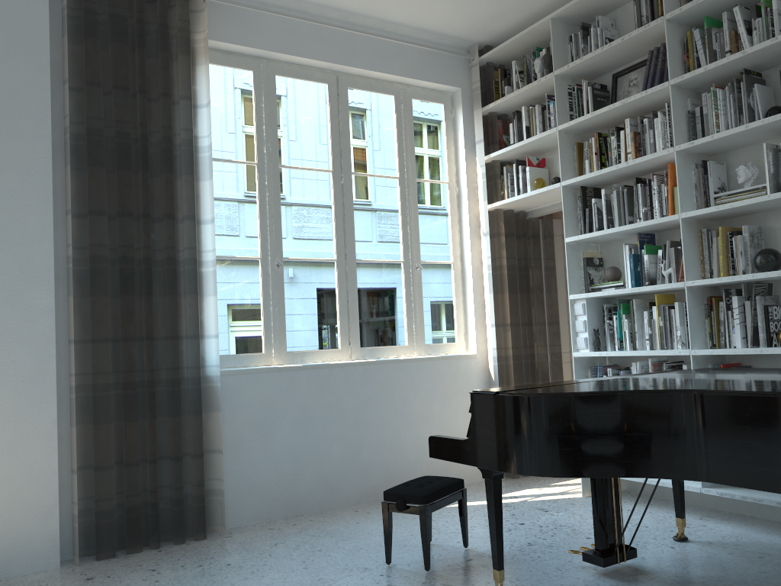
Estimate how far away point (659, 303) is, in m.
3.940
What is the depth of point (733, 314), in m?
3.594
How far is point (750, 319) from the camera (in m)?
3.534
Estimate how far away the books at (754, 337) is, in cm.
347.7
